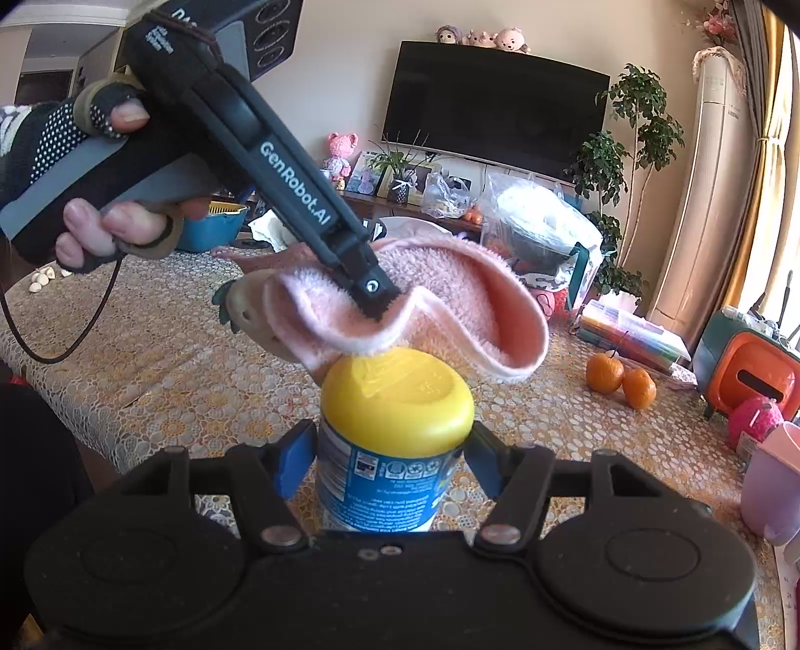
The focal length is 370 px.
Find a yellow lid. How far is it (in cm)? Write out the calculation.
Pixel: (401, 402)
Edges: (321, 402), (473, 402)
Size in pixels = 473 − 321 = 152 px
True size ≈ 4.8 cm
Depth = focal length × true size ÷ size in pixels = 370 × 4.8 ÷ 152 = 11.7 cm
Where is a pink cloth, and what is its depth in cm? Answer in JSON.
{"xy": [462, 308], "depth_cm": 16.6}
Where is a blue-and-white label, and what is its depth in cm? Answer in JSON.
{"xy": [373, 493], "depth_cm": 11.3}
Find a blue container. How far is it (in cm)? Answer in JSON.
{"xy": [223, 222], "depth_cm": 59.4}
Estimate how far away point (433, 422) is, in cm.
10.7
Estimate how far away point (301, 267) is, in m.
0.125
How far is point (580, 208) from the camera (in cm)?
164.4
